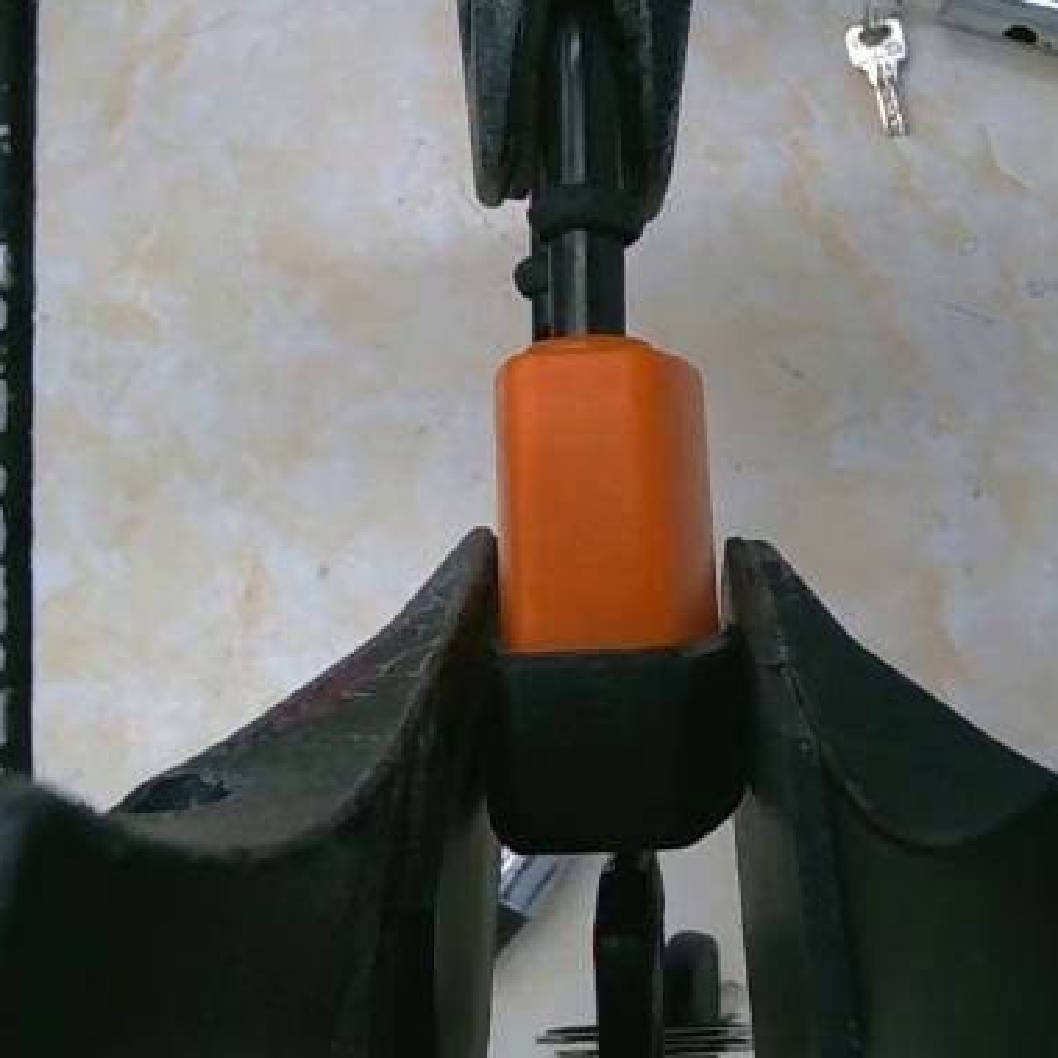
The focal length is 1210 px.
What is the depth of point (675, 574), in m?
0.101
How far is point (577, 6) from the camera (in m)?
0.113
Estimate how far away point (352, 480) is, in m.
0.356
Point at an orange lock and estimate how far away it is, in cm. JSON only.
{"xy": [594, 402], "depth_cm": 10.2}
